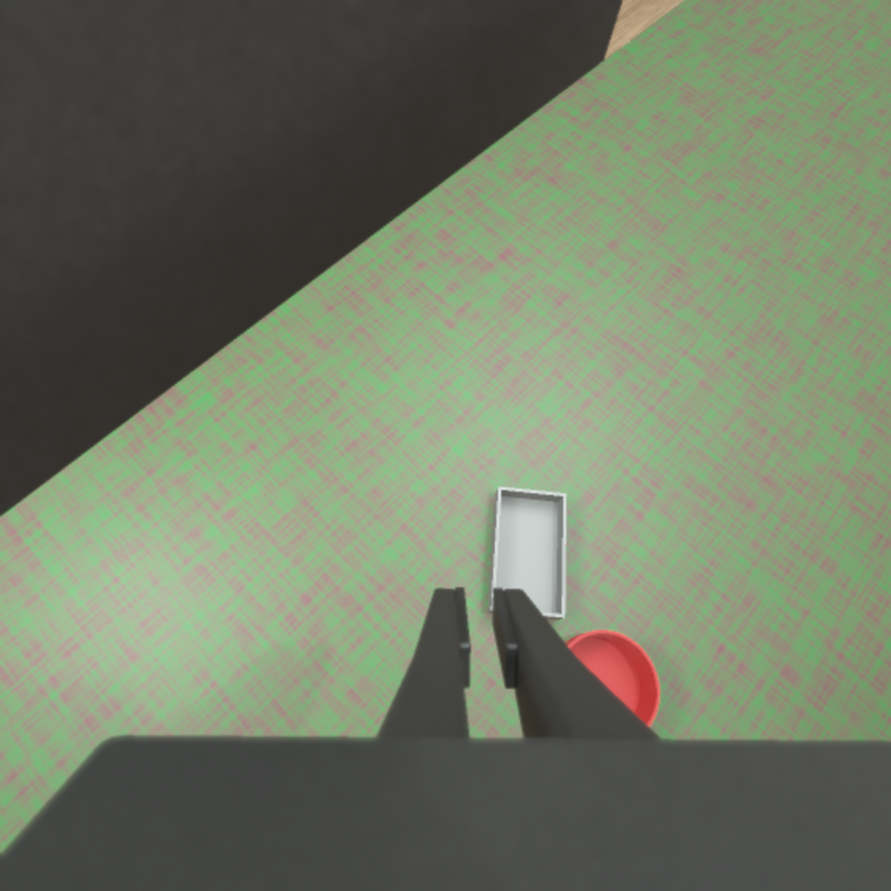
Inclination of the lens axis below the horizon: 68 deg
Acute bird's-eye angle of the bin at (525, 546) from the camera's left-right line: 85 deg
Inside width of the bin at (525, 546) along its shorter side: 4 cm
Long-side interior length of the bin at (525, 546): 7 cm
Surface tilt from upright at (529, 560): 90 deg
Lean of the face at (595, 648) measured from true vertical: 90 deg
